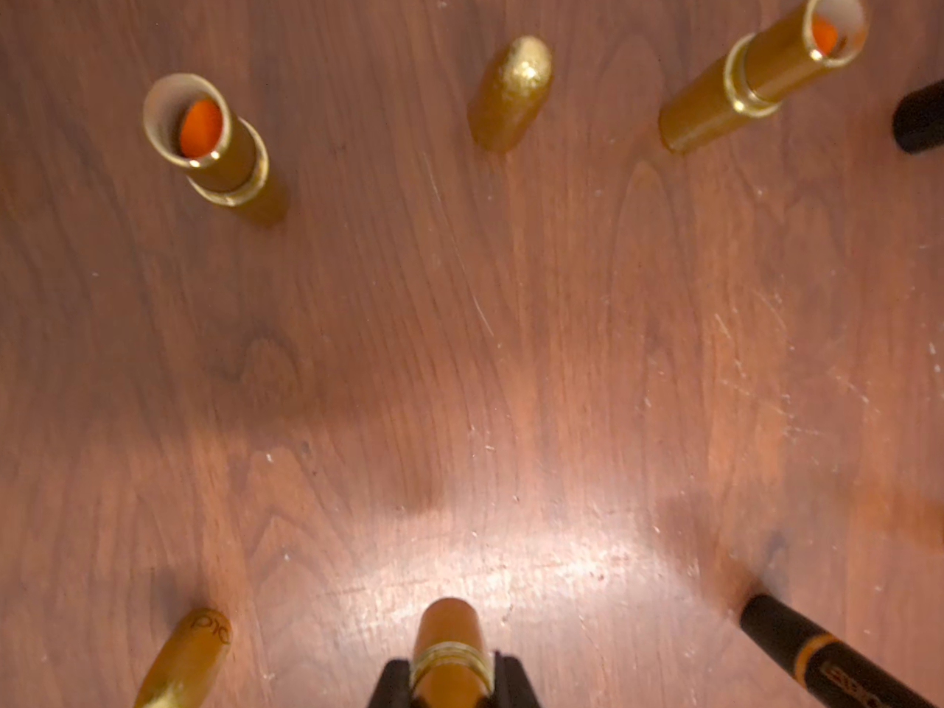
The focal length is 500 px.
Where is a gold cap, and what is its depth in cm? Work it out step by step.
Location: (508, 92)
Endpoints: (483, 77), (540, 110)
Size in the image = sqrt((540 - 483)**2 + (110 - 77)**2) = 66 px
Actual size ~ 1.8 cm
Depth = focal length * actual size / size in the image = 500 * 1.8 / 66 = 13.6 cm
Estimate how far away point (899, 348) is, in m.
0.19
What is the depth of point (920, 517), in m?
0.20
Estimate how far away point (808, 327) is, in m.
0.19
